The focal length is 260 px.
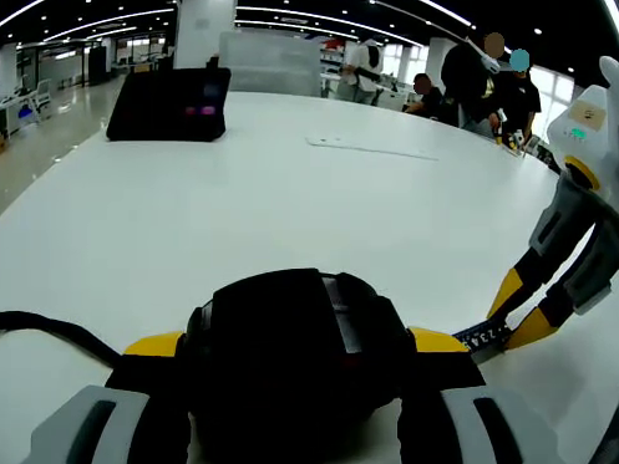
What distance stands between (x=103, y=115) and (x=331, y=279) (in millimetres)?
4348

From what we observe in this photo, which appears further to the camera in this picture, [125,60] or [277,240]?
[125,60]

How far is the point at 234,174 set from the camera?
0.320 m

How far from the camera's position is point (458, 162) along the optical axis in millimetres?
568

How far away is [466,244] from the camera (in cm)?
27.2

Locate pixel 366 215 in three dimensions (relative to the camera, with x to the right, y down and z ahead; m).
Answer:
(0.063, -0.018, 0.288)

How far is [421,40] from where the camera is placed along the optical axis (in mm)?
4638

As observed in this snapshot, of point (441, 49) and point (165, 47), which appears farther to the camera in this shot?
point (441, 49)

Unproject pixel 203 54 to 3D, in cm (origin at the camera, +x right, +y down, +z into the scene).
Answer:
(-183.5, -305.5, 353.2)

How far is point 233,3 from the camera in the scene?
10.233ft

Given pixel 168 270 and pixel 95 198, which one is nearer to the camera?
pixel 168 270

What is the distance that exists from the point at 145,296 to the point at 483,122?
5.295 feet

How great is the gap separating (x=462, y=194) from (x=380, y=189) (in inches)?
6.75

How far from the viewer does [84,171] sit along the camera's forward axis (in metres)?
0.271

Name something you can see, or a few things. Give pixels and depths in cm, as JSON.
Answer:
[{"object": "black round tape measure case", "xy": [299, 340], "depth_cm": 6.7}]

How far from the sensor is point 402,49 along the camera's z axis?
4.808m

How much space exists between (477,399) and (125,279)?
8.45 inches

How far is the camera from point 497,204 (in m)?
0.396
